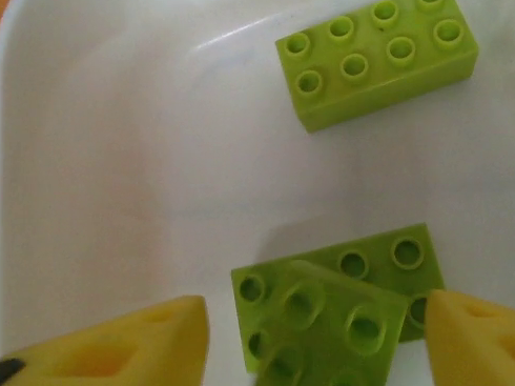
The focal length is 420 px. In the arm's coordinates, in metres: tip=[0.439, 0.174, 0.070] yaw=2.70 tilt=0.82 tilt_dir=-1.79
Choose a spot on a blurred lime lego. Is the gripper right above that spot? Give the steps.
Blurred lime lego: at (322, 353)
Going straight down, the gripper lands at: (329, 314)
Gap right in the picture ≈ -0.003 m
Gap up in the picture ≈ -0.010 m
Picture right, in the arm's axes = (cos(yaw), sin(yaw)) = (cos(2.70), sin(2.70)) = (-0.904, 0.427)
Picture up, in the arm's axes = (-sin(yaw), cos(yaw)) = (-0.427, -0.904)
Move = gap right · picture right + gap up · picture up = -0.003 · (-0.904, 0.427) + (-0.010) · (-0.427, -0.904) = (0.007, 0.008) m
Target = tip + move = (0.439, 0.174) + (0.007, 0.008) = (0.446, 0.182) m
Distance to move = √(0.007² + 0.008²) = 0.011 m
Lined up (within 0.02 m)? 0.011 < 0.02, so yes
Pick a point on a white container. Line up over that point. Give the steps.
White container: at (97, 148)
Going straight down, the gripper lands at: (329, 314)
Gap right in the picture ≈ -0.082 m
Gap up in the picture ≈ 0.055 m
Picture right, in the arm's axes = (cos(yaw), sin(yaw)) = (cos(2.70), sin(2.70)) = (-0.904, 0.427)
Picture up, in the arm's axes = (-sin(yaw), cos(yaw)) = (-0.427, -0.904)
Move = gap right · picture right + gap up · picture up = -0.082 · (-0.904, 0.427) + 0.055 · (-0.427, -0.904) = (0.051, -0.085) m
Target = tip + move = (0.439, 0.174) + (0.051, -0.085) = (0.490, 0.089) m
Distance to move = √(0.051² + (-0.085)²) = 0.099 m
Already lined up (within 0.02 m)? 0.099 ≥ 0.02, so no
